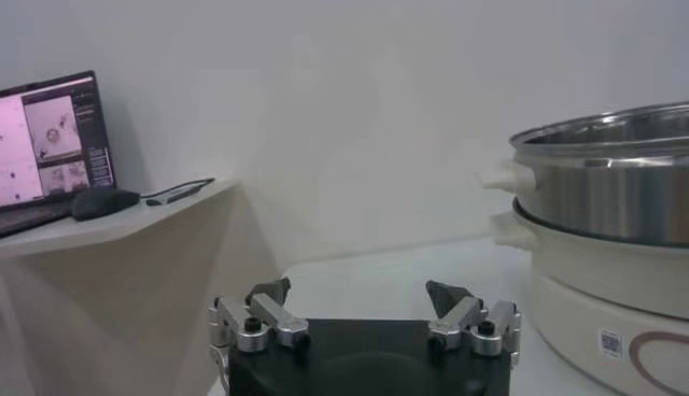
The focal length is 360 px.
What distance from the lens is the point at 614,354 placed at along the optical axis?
29.0 centimetres

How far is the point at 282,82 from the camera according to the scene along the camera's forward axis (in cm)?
70.0

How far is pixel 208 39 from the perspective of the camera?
2.295 feet

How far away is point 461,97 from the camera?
26.18 inches

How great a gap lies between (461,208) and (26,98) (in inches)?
35.86

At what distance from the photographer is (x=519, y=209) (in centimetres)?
37.2

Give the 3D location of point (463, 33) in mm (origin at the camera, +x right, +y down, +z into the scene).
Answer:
(214, -302, 642)

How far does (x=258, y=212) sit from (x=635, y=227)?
0.65m

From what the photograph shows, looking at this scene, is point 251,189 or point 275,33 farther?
point 251,189

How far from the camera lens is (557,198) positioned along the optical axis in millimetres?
305

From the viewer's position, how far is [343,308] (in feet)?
1.81

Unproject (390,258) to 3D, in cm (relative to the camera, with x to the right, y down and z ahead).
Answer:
(8.6, 11.6, 69.5)

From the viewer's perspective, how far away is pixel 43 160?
0.72m

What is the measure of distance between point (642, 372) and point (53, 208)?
2.852ft

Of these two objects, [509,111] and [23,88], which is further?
[23,88]

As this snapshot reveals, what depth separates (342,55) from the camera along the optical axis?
2.215 feet

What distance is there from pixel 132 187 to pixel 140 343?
0.40 meters

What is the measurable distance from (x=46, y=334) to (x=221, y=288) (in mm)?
507

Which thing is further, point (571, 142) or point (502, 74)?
point (502, 74)

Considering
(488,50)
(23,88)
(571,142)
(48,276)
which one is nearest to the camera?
(571,142)

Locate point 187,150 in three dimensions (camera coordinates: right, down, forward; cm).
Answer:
(-33.9, -10.6, 75.4)

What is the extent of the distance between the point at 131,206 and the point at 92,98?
29.3cm

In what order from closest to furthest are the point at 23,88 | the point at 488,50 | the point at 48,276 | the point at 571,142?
the point at 571,142 → the point at 488,50 → the point at 23,88 → the point at 48,276
